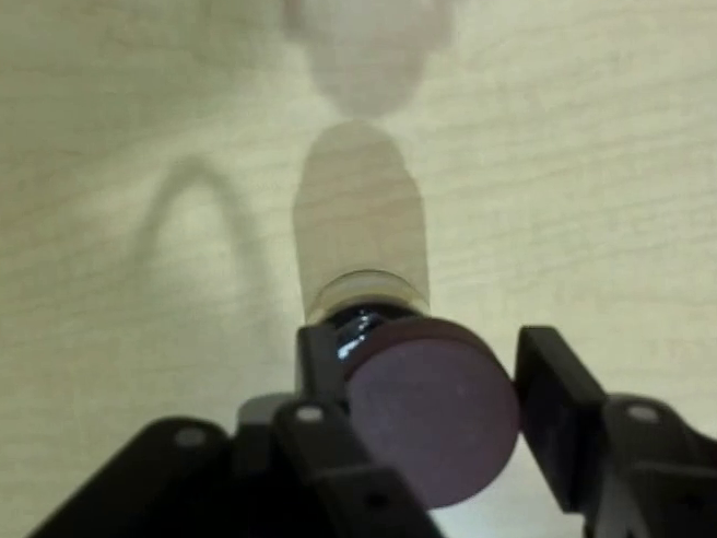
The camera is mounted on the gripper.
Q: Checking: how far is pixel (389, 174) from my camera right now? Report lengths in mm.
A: Roughly 297 millimeters
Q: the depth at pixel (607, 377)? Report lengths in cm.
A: Roughly 31.1 centimeters
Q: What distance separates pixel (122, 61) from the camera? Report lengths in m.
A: Roughly 0.289 meters
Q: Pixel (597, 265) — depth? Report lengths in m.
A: Roughly 0.305 meters
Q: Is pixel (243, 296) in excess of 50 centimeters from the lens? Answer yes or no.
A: No
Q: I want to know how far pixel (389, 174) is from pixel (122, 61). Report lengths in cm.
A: Roughly 10.5 centimeters
